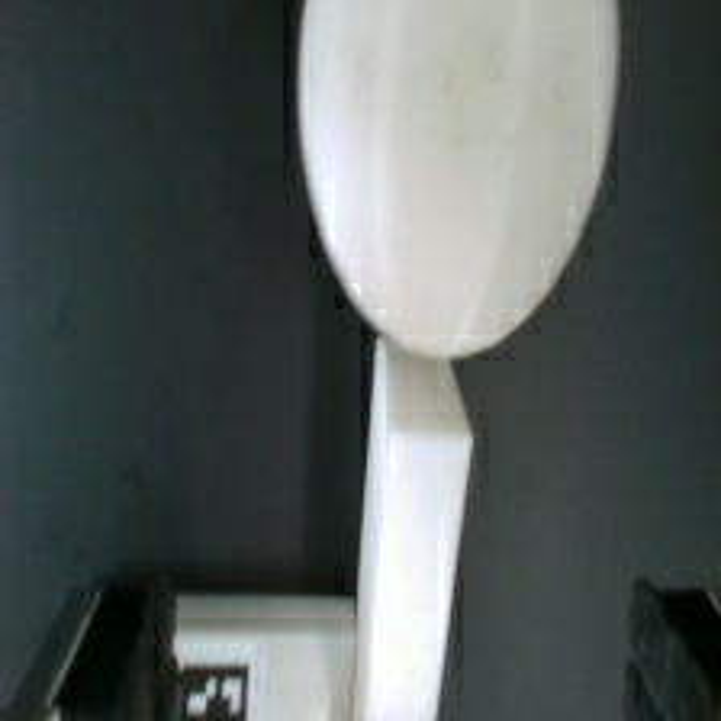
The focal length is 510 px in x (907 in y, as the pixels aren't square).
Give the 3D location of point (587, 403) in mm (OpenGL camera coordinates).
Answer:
(70, -9, -162)

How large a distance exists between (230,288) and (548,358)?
0.096 meters

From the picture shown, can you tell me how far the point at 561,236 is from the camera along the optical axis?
0.298ft

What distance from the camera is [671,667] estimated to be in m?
0.072

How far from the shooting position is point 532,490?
168 mm

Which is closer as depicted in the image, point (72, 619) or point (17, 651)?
point (72, 619)

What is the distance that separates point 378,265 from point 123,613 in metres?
0.052

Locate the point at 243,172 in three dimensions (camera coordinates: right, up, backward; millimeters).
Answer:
(-32, 27, -133)

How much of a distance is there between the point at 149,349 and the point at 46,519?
1.82 inches

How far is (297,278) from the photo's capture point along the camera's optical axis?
142 mm

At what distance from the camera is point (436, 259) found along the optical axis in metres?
0.092

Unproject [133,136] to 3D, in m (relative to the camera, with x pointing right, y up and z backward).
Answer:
(-0.059, 0.031, -0.129)

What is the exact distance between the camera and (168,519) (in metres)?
0.157

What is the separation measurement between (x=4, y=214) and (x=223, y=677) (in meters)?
0.093

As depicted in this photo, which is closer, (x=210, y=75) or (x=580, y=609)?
(x=210, y=75)

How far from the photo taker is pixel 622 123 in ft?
0.462

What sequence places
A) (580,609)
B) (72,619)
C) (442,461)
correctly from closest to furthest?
(72,619)
(442,461)
(580,609)

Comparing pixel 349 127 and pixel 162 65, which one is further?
pixel 162 65

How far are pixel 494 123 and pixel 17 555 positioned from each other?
0.156m

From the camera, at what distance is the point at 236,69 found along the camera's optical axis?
0.418 feet

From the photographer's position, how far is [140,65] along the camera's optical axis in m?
0.125

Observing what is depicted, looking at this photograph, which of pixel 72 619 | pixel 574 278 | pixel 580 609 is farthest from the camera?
pixel 580 609

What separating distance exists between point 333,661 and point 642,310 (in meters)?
0.113
